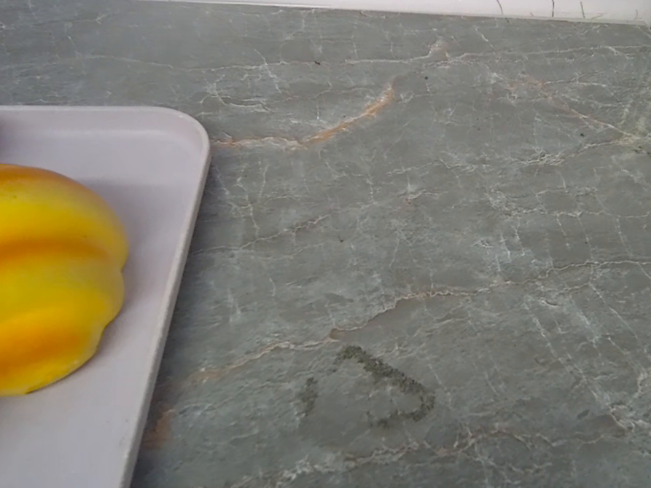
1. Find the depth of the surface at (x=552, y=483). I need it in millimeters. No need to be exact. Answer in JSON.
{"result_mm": 156}
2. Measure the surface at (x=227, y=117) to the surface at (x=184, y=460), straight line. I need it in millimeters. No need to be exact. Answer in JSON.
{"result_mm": 181}
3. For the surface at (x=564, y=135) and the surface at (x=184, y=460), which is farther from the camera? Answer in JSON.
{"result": "surface at (x=564, y=135)"}
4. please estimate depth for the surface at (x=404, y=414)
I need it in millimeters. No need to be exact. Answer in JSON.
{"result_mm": 179}
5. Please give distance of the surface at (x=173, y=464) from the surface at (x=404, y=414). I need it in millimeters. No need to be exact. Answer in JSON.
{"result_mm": 78}
